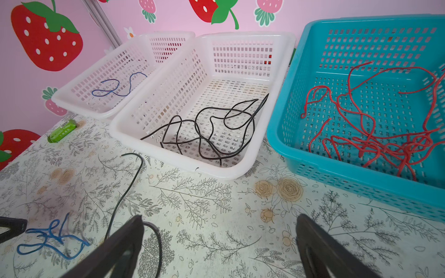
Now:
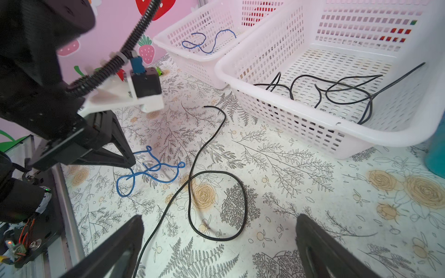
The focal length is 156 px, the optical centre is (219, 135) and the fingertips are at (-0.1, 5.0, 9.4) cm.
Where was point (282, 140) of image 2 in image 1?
[192, 173]
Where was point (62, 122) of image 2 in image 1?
out of view
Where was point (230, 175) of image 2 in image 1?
[147, 225]
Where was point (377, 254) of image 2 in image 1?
[261, 256]
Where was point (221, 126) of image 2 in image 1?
[139, 172]
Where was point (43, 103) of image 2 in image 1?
out of view
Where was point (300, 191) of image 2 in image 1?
[207, 220]
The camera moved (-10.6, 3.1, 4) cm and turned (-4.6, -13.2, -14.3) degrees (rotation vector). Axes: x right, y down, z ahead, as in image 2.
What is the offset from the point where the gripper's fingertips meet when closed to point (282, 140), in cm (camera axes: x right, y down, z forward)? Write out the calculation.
Same point in image 1: (192, 173)
Lens distortion: small
Corrected for the turn = (192, 173) rotated by (4.6, 13.2, 14.3) degrees = (221, 156)
Disparity in x = 221 - 282 = -61 px
Pixels from centre = 221 - 219 = 2 px
Depth = (focal length * move right - pixels from centre * move ahead) / disparity = (156 * (-10.6) - 2 * 4) / (-61) = (-1653.6 - 8) / (-61) = -1661.6 / (-61) = 27.2 cm
Right of the camera = (x - centre x) * depth / focal length = (282 - 219) * 27.2 / 156 = 11.0 cm
Down from the camera = (y - centre y) * depth / focal length = (140 - 135) * 27.2 / 156 = 0.9 cm
Offset = (right, down, depth) - fingertips = (11.0, 0.9, 27.2) - (-0.1, 5.0, 9.4) = (11.1, -4.1, 17.8) cm
Would closing now pinch that exact spot? no
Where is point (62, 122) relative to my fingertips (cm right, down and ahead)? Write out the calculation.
Same point in image 1: out of view, so can't triangulate
Depth by eye ≈ 16.0 cm
Right of the camera ≈ -16.2 cm
Down from the camera ≈ -1.2 cm
Offset = (right, down, depth) - fingertips = (-16.2, -1.2, 16.0) - (-0.1, 5.0, 9.4) = (-16.1, -6.2, 6.6) cm
Would closing now pinch that exact spot? no
